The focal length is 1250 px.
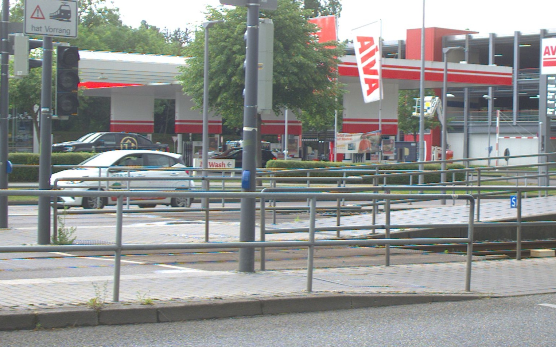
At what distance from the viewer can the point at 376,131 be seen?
6681cm

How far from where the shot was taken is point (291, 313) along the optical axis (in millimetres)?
10462

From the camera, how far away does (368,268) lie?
45.2 feet

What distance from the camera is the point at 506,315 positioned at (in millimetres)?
11171

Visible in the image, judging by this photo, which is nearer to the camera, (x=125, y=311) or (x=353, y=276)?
(x=125, y=311)

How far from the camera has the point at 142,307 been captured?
994 cm

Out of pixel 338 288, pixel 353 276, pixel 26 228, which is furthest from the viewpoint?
pixel 26 228

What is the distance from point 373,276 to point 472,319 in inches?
97.3

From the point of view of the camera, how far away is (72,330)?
30.7 ft

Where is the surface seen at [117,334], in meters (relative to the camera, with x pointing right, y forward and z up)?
(-1.20, 9.35, -1.20)

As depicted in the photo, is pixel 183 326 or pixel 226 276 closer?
pixel 183 326

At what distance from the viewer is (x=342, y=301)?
10866 mm

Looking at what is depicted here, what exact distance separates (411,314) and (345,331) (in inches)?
47.1

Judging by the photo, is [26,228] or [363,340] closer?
[363,340]

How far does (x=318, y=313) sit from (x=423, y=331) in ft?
3.43

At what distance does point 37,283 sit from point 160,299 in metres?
1.64

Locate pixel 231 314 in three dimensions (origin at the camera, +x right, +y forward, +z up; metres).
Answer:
(-0.38, 10.13, -1.14)

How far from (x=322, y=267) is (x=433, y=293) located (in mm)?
2109

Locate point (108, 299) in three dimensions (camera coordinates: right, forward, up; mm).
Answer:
(-1358, 9980, -1005)

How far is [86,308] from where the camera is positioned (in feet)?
32.2

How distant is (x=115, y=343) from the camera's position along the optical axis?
29.6 ft

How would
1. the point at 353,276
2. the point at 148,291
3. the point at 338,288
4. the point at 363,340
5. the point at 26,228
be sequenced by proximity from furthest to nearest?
the point at 26,228 → the point at 353,276 → the point at 338,288 → the point at 148,291 → the point at 363,340

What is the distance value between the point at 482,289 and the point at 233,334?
12.7 feet
